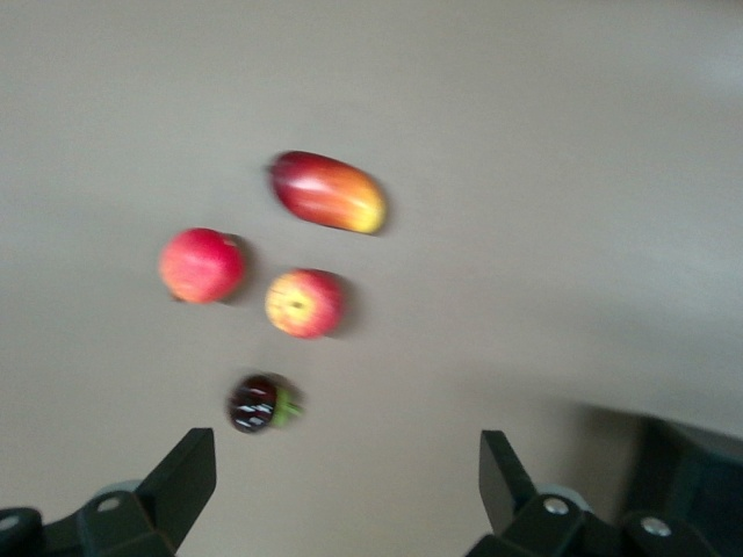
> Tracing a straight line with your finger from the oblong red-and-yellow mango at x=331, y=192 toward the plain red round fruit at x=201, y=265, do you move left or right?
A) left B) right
A
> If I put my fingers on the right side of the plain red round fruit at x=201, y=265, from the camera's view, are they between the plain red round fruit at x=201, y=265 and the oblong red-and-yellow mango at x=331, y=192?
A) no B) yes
B
